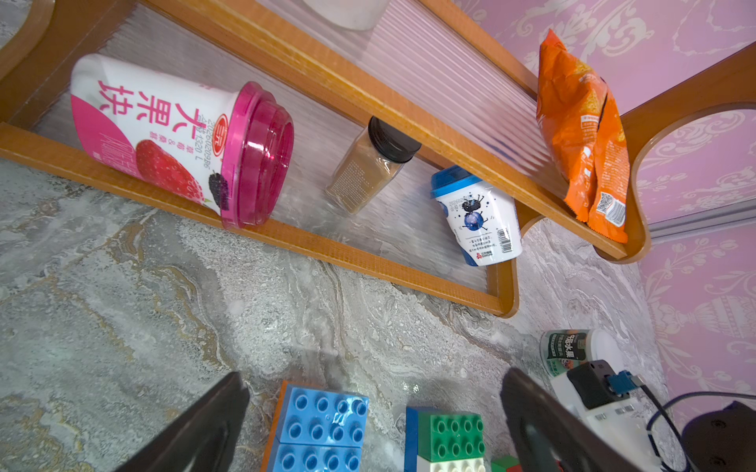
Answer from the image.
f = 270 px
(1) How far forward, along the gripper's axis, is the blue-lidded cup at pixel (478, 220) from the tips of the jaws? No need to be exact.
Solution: Around 21 cm.
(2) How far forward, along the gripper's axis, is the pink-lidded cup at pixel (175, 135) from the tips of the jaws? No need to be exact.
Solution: Around 10 cm.
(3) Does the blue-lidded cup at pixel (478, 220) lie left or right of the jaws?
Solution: Right.
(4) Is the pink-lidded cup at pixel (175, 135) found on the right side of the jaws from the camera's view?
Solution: No.
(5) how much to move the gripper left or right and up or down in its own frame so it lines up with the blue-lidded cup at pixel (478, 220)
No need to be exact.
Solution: Right: 12 cm; down: 4 cm.
